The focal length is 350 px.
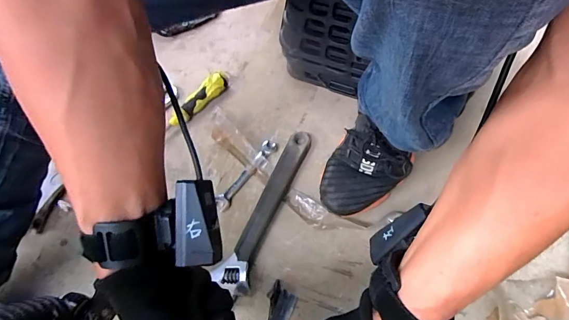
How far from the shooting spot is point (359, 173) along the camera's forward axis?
1.450 ft

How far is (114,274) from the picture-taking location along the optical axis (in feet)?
0.897

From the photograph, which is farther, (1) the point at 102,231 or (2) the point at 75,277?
(2) the point at 75,277

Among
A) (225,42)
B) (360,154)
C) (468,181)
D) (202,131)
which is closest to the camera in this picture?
(468,181)

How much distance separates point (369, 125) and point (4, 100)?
0.366 metres

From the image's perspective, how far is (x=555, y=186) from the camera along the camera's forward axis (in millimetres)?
165

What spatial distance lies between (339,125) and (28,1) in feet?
1.347

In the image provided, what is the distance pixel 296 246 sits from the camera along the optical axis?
18.80 inches

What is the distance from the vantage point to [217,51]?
0.668 metres

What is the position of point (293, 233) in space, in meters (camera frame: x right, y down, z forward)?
(0.015, 0.104, 0.486)

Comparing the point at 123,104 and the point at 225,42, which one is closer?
the point at 123,104

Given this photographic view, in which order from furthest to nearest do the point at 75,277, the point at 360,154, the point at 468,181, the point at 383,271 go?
the point at 75,277 → the point at 360,154 → the point at 383,271 → the point at 468,181

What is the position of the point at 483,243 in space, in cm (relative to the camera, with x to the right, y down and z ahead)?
(12.0, 5.0, 19.3)

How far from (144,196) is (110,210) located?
0.024 m

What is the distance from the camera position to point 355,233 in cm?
46.5

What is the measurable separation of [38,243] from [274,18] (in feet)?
1.755

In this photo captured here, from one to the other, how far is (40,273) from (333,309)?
0.405m

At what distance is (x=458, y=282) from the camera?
204mm

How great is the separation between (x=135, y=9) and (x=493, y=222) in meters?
0.275

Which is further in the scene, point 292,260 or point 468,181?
point 292,260

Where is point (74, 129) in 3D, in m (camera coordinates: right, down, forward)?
(-0.133, -0.020, 0.241)

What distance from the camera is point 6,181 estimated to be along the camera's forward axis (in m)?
0.391

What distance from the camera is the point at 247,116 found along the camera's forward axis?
587mm
